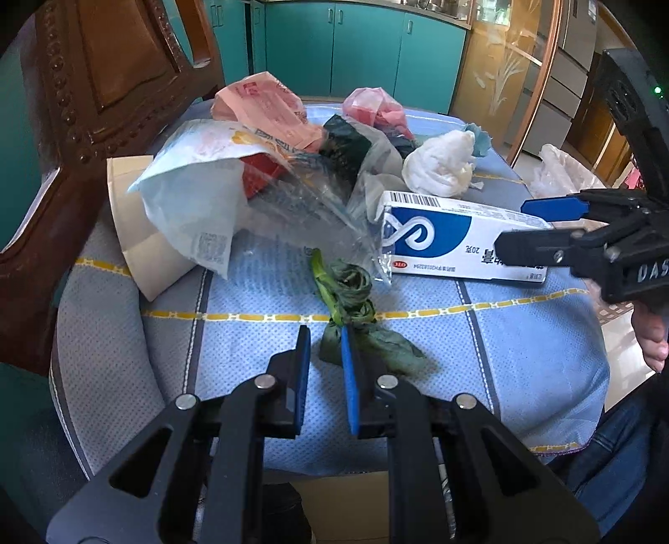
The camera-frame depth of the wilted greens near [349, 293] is 12.6 centimeters.
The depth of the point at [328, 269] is 13.7 centimeters.
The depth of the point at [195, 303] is 14.2 centimeters.
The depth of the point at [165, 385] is 11.0 centimeters.
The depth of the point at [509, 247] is 10.7 centimeters.
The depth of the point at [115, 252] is 11.3 centimeters.
